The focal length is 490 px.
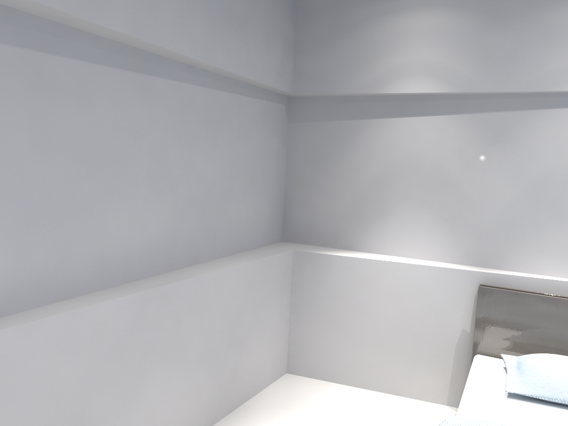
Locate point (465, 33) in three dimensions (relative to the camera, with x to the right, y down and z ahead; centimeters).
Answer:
(112, -111, 304)

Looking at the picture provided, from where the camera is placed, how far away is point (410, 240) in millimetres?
3359

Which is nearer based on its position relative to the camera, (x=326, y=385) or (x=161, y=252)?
(x=161, y=252)

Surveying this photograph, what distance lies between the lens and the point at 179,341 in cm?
248

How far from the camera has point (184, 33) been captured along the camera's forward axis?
2363mm

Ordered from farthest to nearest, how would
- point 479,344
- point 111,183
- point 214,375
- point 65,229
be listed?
point 479,344 → point 214,375 → point 111,183 → point 65,229

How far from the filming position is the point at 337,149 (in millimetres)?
3546

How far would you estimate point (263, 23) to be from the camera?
3.06 metres

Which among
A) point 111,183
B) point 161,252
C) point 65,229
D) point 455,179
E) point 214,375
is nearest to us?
point 65,229

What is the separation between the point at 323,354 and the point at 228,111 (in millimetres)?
1779

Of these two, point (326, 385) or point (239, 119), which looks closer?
point (239, 119)

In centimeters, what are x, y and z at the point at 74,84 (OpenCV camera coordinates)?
(-84, -52, 197)

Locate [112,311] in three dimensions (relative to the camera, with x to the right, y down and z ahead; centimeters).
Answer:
(-73, 42, 208)

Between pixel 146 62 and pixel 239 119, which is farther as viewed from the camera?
pixel 239 119

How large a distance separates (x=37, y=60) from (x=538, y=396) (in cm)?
261

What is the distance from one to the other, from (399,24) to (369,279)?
1688 mm

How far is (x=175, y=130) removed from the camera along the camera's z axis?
255cm

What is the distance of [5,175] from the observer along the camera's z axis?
5.74 ft

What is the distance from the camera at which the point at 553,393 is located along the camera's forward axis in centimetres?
232

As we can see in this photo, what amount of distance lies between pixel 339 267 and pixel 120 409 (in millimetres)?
1682

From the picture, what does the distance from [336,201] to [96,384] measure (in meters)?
2.08

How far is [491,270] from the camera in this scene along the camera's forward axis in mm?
3071

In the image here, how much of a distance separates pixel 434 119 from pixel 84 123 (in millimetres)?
2188
